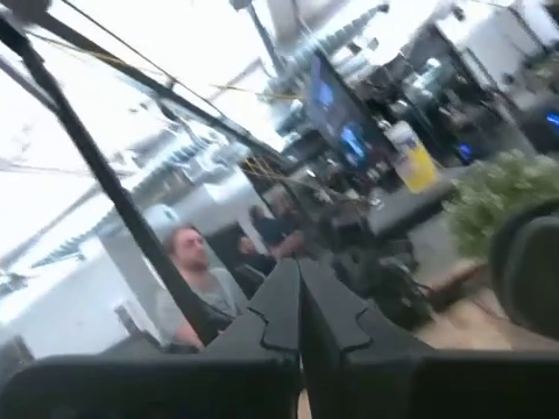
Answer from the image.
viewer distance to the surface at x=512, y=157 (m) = 0.6
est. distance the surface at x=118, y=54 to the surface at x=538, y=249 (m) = 2.1
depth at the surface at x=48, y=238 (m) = 4.3
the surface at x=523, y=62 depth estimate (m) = 4.8
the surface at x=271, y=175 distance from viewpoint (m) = 4.9
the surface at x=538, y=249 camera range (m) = 0.4
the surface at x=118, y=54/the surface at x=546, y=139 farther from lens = surface at x=546, y=139
